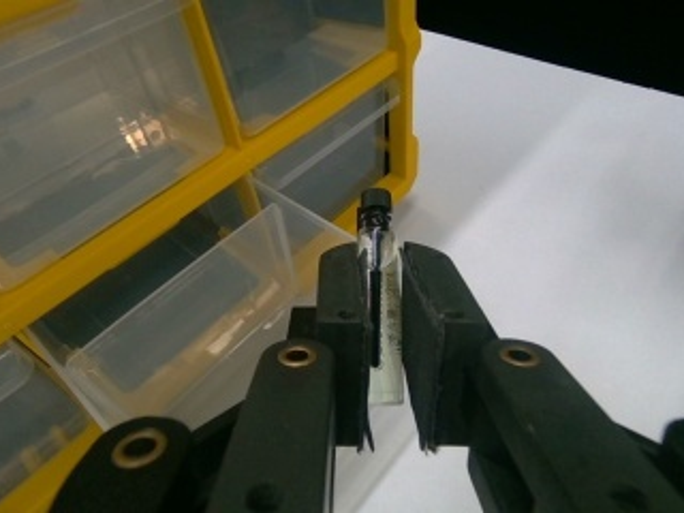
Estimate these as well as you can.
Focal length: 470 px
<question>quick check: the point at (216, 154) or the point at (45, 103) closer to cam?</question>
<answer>Pretty sure it's the point at (45, 103).</answer>
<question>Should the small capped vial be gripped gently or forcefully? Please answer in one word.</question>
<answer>Gently</answer>
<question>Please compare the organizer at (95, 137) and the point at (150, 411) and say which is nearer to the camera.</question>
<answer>The organizer at (95, 137) is closer to the camera.</answer>
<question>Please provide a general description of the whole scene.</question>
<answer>A dark two-jawed gripper extends into view over a white surface, with a small clear vial with a black cap between its jaws. To the left stands a yellow-framed organizer with transparent drawers, one of which is pulled open. The upper right corner of the view is black.</answer>
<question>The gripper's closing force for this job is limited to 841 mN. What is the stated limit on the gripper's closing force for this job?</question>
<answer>841 mN</answer>
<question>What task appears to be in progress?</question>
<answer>A small vial appears to be being placed into or taken out of an open drawer.</answer>
